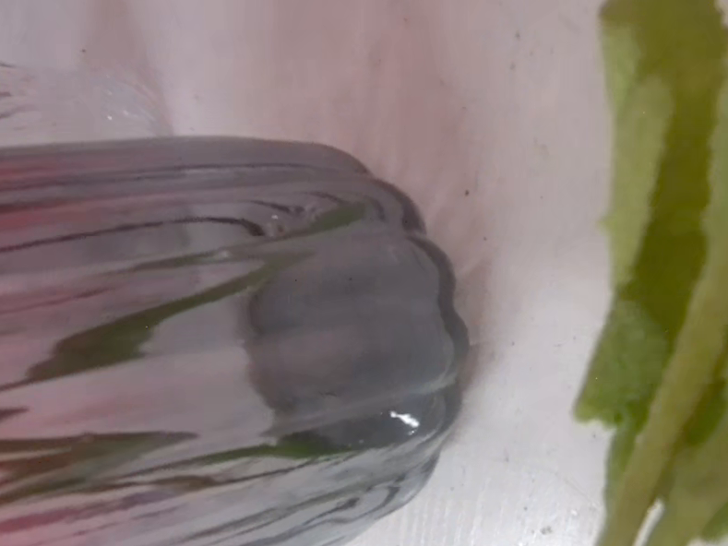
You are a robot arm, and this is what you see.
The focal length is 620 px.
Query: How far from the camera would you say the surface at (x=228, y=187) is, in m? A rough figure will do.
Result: Around 0.13m.
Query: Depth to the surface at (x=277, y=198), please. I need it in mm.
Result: Around 133mm.
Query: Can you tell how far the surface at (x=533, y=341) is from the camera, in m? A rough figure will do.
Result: Around 0.16m.
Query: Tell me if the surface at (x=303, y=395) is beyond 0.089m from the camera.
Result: Yes.
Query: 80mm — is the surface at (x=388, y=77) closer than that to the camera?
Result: No.
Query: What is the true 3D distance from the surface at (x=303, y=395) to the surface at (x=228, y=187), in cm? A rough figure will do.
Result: Around 4cm.
